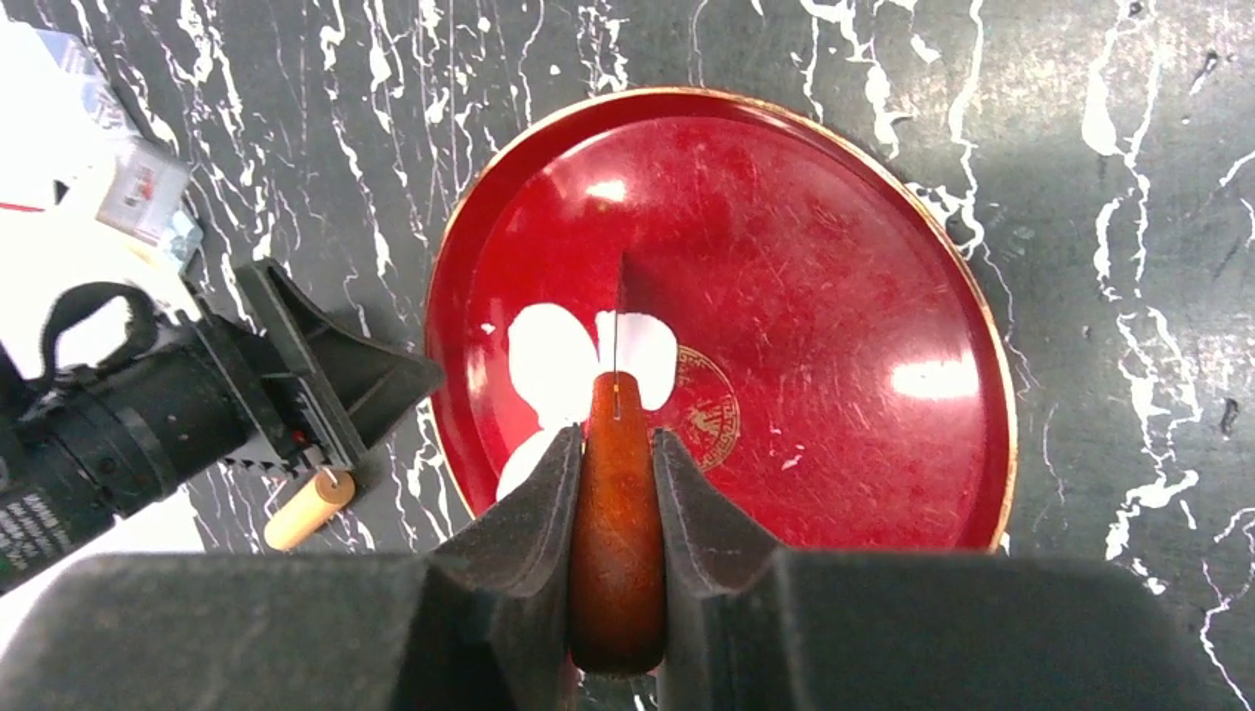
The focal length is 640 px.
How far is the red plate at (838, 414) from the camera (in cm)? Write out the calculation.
True size ≈ 27.9 cm
Opposite edges: (431, 287), (998, 341)
Size in pixels = √((998 - 431)² + (341 - 287)²) = 570 px
Depth = focal length × true size / size in pixels = 640 × 27.9 / 570 = 31.3 cm
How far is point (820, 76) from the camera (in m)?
0.256
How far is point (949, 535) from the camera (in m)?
0.278
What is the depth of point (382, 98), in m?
0.371
